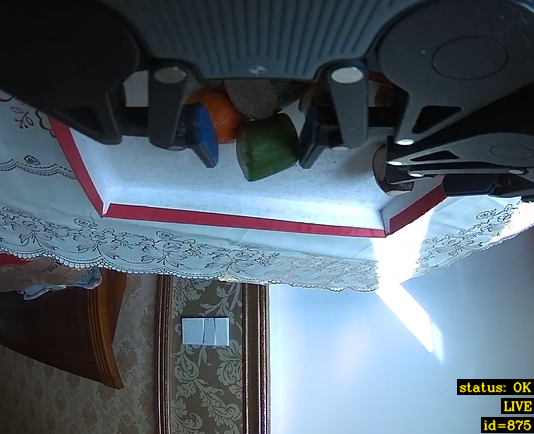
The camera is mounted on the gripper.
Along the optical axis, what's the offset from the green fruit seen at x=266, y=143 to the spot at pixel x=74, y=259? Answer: around 35.2 cm
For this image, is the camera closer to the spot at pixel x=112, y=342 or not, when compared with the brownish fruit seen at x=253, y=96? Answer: no
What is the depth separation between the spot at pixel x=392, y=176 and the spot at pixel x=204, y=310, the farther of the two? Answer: around 73.7 cm
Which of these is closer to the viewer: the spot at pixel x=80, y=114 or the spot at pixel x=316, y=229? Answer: the spot at pixel x=80, y=114
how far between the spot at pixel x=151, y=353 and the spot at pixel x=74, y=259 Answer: around 67.2 cm
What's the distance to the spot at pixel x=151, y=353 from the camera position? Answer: around 99.1 cm
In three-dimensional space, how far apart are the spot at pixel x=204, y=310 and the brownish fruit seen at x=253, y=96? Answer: around 89.7 cm
